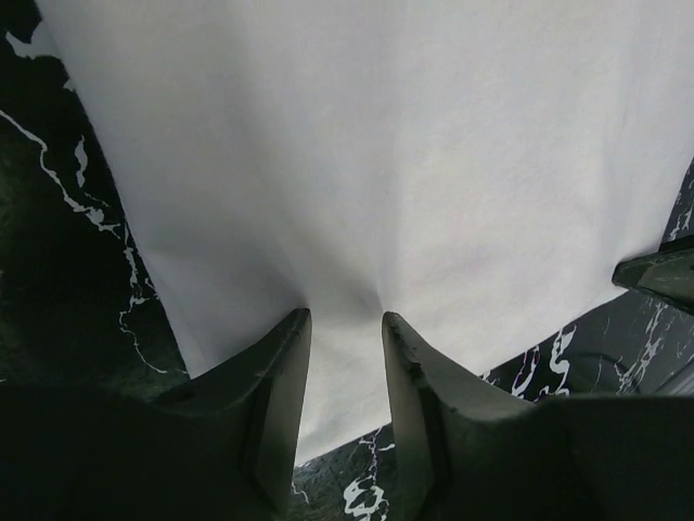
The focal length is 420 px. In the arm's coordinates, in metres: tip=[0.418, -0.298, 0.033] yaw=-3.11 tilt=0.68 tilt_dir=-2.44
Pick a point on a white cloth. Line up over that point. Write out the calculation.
White cloth: at (447, 163)
Going straight down, the gripper lands at: (332, 309)
Error right in the image ≈ 0.050 m
Error up in the image ≈ 0.047 m
Image right, in the arm's axes = (cos(yaw), sin(yaw)) = (cos(-3.11), sin(-3.11)) = (-1.000, -0.032)
Image up, in the arm's axes = (-sin(yaw), cos(yaw)) = (0.032, -1.000)
Move = error right × image right + error up × image up = 0.050 × (-1.000, -0.032) + 0.047 × (0.032, -1.000) = (-0.048, -0.049) m
Target = tip + move = (0.418, -0.298) + (-0.048, -0.049) = (0.370, -0.347) m
Distance to move = √((-0.048)² + (-0.049)²) = 0.069 m
Lined up already (within 0.02 m)? 0.069 ≥ 0.02, so no
